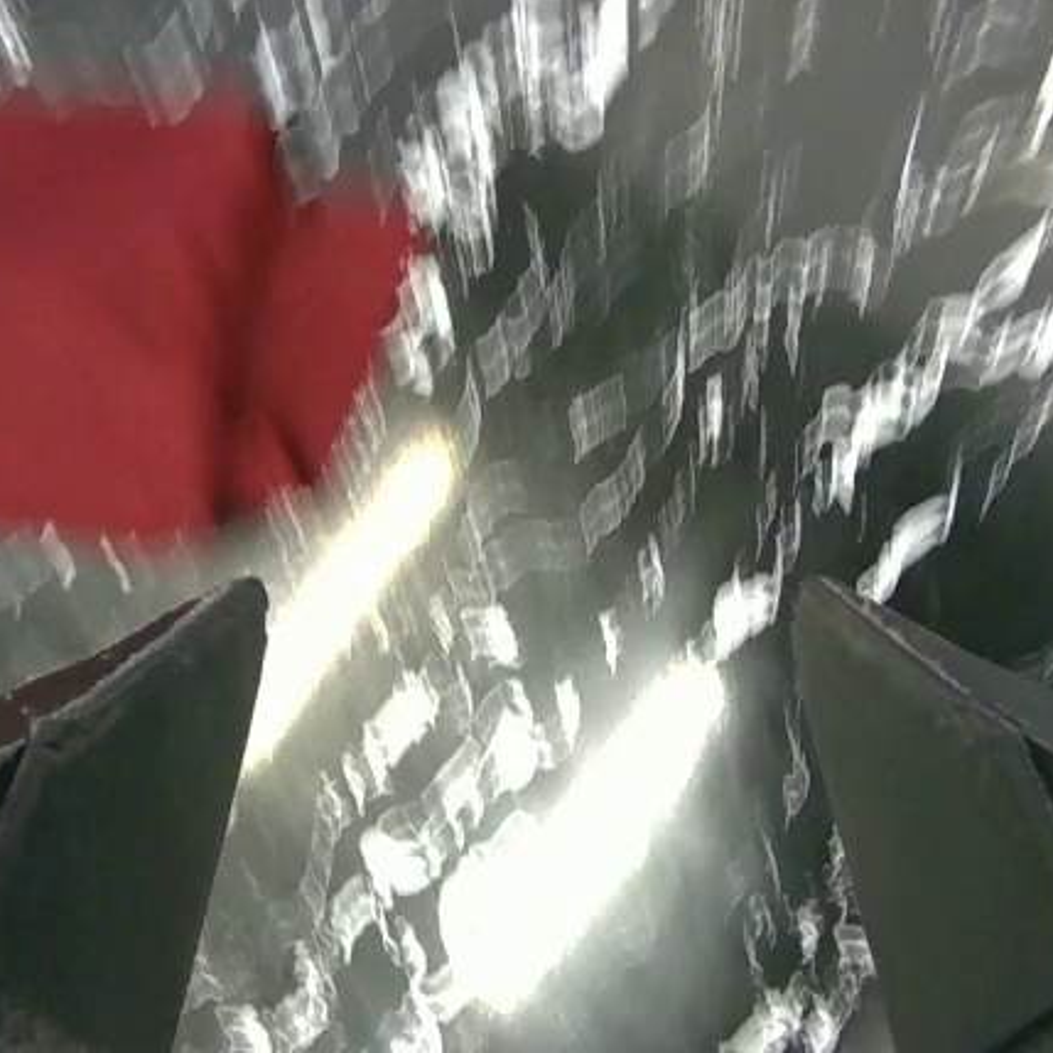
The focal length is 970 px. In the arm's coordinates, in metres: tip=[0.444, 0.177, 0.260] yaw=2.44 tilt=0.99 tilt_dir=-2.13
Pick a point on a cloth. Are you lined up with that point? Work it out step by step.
Cloth: at (111, 339)
Where the gripper would land if it went straight down: (663, 585)
Error right in the picture ≈ -0.254 m
Error up in the picture ≈ 0.114 m
Picture right, in the arm's axes = (cos(yaw), sin(yaw)) = (cos(2.44), sin(2.44)) = (-0.764, 0.645)
Picture up, in the arm's axes = (-sin(yaw), cos(yaw)) = (-0.645, -0.764)
Move = error right × picture right + error up × picture up = -0.254 × (-0.764, 0.645) + 0.114 × (-0.645, -0.764) = (0.121, -0.251) m
Target = tip + move = (0.444, 0.177) + (0.121, -0.251) = (0.565, -0.074) m
Distance to move = √(0.121² + (-0.251)²) = 0.279 m
Lined up (within 0.02 m)? 0.279 ≥ 0.02, so no
